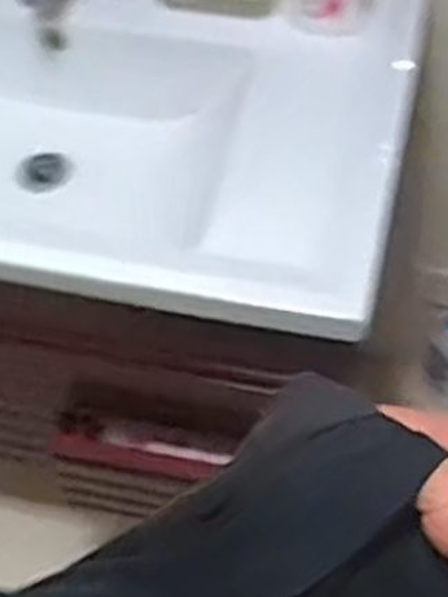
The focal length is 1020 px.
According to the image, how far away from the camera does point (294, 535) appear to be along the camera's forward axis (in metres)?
0.519

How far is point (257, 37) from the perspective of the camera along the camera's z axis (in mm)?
1153

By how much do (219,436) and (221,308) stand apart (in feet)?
1.179

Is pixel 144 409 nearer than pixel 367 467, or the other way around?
pixel 367 467

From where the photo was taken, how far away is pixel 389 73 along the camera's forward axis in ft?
3.486

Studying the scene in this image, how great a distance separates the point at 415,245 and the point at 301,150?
568 millimetres

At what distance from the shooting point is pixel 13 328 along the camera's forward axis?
1.164 meters

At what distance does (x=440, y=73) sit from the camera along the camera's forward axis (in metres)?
1.319

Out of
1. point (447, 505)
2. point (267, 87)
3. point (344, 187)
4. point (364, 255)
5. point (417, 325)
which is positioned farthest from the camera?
point (417, 325)

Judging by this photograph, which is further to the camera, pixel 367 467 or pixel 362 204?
pixel 362 204

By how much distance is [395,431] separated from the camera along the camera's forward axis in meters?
0.499

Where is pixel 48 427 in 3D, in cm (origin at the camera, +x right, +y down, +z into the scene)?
(-22.2, 16.3, 128.3)

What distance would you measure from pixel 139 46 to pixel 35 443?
0.517 meters

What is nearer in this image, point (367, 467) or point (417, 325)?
point (367, 467)

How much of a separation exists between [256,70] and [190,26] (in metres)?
0.091

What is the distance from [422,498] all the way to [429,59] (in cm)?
94.0

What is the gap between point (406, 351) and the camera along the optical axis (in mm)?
1646

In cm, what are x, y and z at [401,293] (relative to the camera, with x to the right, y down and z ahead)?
(28.4, -0.8, 162.4)

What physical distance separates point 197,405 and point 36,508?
662 millimetres

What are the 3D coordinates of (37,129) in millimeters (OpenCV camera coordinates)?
(-222, -201, 1214)

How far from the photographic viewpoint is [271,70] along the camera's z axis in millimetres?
1165

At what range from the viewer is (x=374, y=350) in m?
1.642

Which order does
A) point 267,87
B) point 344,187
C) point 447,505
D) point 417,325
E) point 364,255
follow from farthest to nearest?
point 417,325, point 267,87, point 344,187, point 364,255, point 447,505
